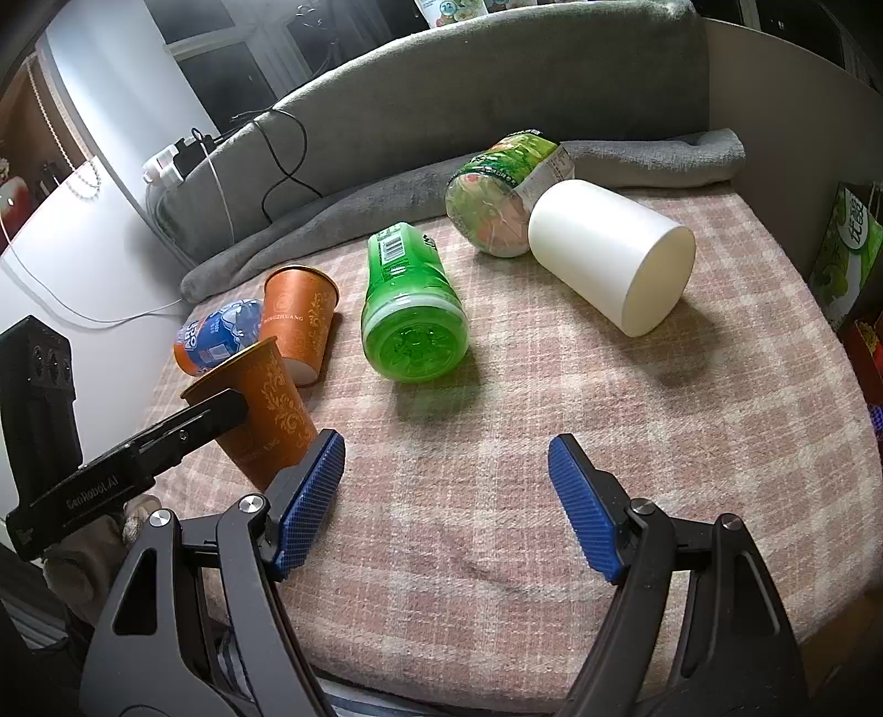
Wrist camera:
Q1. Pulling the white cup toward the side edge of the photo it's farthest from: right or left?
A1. left

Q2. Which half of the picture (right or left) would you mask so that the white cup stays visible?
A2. left

